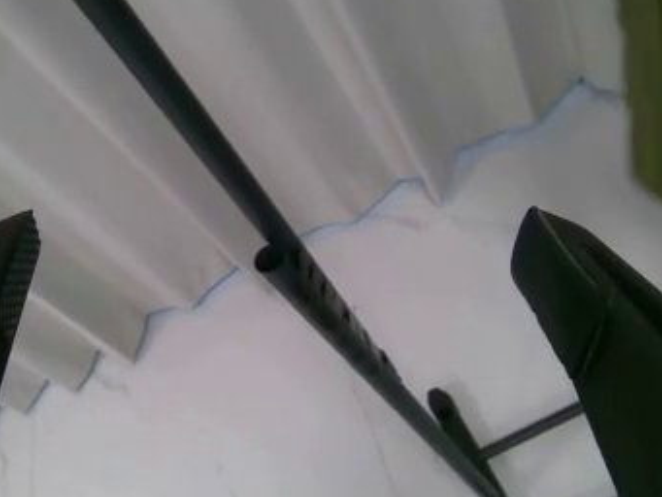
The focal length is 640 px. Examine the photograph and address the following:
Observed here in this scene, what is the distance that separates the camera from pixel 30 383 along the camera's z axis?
144.3cm

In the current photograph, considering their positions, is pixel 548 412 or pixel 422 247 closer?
pixel 548 412

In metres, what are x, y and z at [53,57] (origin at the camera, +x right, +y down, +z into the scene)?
(-0.429, -0.297, 0.917)

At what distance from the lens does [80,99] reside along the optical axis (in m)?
0.980

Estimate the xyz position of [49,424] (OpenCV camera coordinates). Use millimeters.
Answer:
(-674, 424, 1422)

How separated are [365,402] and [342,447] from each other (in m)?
0.091

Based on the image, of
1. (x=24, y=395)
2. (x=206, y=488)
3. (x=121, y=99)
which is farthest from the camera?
(x=24, y=395)

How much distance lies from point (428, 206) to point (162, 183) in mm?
557

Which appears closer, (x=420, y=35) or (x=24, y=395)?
(x=420, y=35)

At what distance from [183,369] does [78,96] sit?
25.71 inches

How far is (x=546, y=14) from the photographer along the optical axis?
47.03 inches

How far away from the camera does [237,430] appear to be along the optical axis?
1.231 meters

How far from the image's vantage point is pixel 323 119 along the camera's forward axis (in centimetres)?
119.8

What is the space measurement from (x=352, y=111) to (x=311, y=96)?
3.82 inches

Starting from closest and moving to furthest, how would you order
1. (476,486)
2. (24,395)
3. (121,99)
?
1. (476,486)
2. (121,99)
3. (24,395)

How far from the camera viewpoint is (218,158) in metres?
0.338

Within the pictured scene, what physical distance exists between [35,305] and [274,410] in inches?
21.35

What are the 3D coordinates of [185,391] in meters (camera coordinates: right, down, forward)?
(-0.317, 0.309, 1.331)

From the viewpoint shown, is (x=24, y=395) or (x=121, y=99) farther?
(x=24, y=395)

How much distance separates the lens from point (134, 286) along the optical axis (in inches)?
54.02

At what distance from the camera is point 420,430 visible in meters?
0.664

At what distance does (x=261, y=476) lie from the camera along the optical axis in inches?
45.63

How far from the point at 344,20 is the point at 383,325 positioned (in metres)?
0.563
